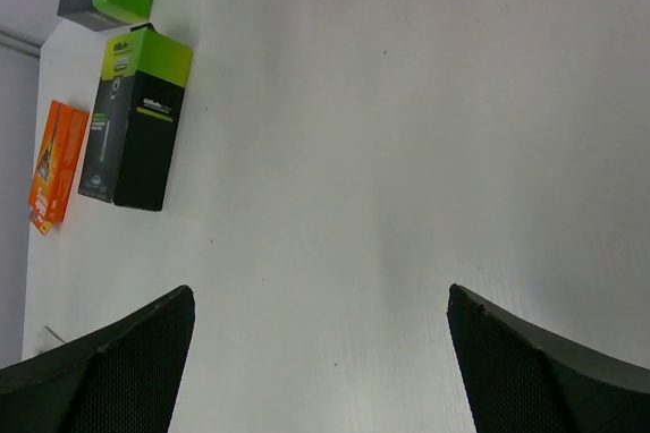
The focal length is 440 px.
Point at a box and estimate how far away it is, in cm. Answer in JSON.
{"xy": [145, 69], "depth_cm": 44.4}
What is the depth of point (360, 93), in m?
0.317
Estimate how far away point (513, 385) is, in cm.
9.7
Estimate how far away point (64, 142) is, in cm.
65.0
